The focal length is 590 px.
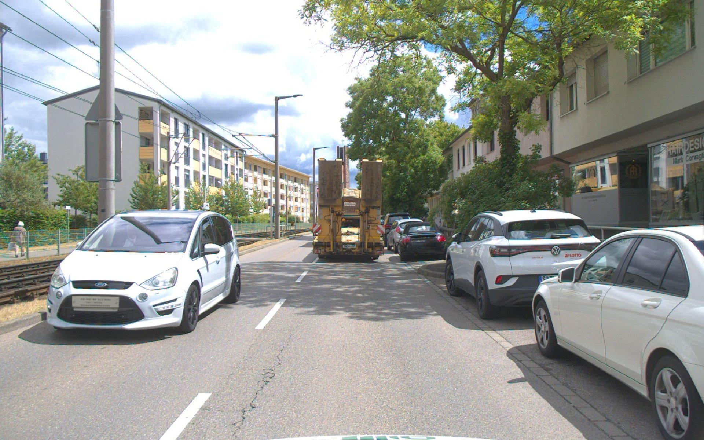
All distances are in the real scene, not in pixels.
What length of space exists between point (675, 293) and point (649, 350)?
481mm

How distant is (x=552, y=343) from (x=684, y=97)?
9633 millimetres

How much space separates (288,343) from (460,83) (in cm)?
1514

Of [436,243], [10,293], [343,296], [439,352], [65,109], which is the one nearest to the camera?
[439,352]

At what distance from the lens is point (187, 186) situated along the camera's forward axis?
70.0 meters

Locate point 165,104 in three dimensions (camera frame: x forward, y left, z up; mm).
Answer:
(64721, 21021, 11637)

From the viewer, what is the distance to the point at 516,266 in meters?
8.45

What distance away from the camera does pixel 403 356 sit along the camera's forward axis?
673 cm

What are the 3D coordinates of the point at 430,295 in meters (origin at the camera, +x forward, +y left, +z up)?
(11.92, -1.47, -1.52)

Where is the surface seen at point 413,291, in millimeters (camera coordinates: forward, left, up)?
(12626, -1187, -1521)

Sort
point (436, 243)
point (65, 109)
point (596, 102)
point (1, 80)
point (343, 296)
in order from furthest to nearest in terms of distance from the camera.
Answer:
point (65, 109), point (1, 80), point (436, 243), point (596, 102), point (343, 296)

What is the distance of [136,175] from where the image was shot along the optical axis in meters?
63.9

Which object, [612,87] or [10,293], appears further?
[612,87]

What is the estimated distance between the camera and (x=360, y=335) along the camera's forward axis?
309 inches

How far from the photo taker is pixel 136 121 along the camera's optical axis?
2520 inches

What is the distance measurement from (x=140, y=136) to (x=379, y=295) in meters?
58.4

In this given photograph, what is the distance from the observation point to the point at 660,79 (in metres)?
14.6

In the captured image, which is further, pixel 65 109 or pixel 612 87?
pixel 65 109

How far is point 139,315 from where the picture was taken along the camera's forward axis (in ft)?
23.5

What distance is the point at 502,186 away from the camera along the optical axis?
16.5 m

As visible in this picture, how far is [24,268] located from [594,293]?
2055 centimetres

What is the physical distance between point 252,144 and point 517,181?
29404 mm
